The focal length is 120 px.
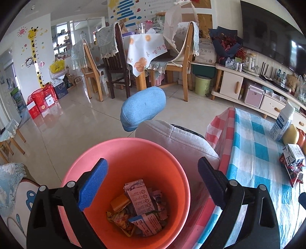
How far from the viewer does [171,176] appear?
199mm

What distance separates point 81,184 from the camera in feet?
0.215

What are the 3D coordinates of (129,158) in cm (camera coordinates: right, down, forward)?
(-5.1, 6.7, 23.8)

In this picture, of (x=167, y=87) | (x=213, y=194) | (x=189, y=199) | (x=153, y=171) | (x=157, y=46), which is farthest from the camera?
(x=167, y=87)

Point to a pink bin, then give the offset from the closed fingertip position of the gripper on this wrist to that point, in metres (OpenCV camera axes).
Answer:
(99, 153), offset (-0.106, 0.018, 0.080)

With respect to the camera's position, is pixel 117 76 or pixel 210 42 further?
pixel 117 76

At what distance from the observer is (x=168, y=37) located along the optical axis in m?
0.854

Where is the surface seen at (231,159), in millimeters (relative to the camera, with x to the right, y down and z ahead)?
(170, 73, 210)

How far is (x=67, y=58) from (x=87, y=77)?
1.552 meters

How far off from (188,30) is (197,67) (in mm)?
520

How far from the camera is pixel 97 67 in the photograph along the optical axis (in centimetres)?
129.6

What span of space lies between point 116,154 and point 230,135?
29.5cm

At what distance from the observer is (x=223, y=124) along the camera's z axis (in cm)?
42.5

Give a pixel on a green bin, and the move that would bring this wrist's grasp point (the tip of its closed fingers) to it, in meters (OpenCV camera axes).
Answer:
[202, 84], offset (0.604, -0.553, 1.164)

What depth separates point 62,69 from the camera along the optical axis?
1.854 metres

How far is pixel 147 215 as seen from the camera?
22.4 centimetres

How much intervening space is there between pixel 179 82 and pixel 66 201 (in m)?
1.862

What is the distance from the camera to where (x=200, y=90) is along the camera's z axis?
54.18 inches

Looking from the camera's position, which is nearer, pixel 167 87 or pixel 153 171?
pixel 153 171
